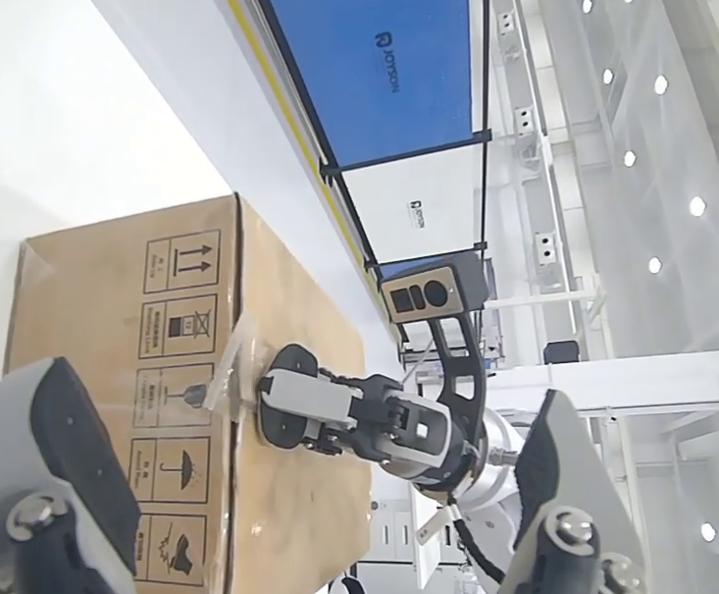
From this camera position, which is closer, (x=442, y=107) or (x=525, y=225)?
(x=442, y=107)

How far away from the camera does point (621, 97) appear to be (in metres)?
6.269

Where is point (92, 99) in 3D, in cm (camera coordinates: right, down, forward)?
(-22.1, -16.5, 39.2)

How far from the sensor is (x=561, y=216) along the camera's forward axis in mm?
6179

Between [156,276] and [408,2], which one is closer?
[156,276]

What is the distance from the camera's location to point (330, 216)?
3.586 meters

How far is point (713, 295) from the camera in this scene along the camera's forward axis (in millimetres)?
5130

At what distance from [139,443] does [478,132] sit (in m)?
3.325

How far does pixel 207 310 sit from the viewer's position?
257 mm

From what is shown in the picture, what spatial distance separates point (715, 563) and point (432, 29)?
597.5 centimetres

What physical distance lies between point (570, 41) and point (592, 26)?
0.297 m

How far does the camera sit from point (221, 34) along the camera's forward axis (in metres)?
2.122

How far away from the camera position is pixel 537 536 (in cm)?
7.8

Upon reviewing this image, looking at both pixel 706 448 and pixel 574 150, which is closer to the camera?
pixel 706 448

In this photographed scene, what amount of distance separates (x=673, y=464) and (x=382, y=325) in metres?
3.858

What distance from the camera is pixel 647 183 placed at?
621.9cm

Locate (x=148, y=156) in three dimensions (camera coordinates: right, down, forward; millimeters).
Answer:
(-204, -137, 458)

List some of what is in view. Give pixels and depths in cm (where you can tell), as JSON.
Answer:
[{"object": "clear tape strip", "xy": [234, 372]}, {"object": "box", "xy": [166, 444], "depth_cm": 23.1}]
